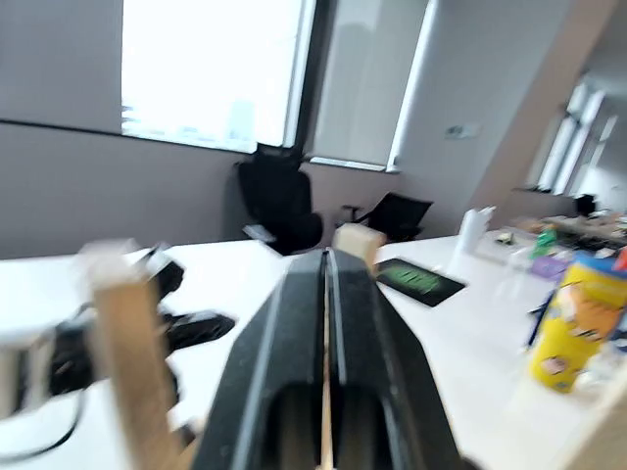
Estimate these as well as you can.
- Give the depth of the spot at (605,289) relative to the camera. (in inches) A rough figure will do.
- 17 in
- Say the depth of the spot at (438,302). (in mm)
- 776 mm
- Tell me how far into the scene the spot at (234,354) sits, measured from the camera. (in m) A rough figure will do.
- 0.06 m
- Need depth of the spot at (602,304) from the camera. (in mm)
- 432 mm
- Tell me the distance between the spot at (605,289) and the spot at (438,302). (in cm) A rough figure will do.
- 37 cm
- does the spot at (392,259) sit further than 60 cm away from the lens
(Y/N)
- Y
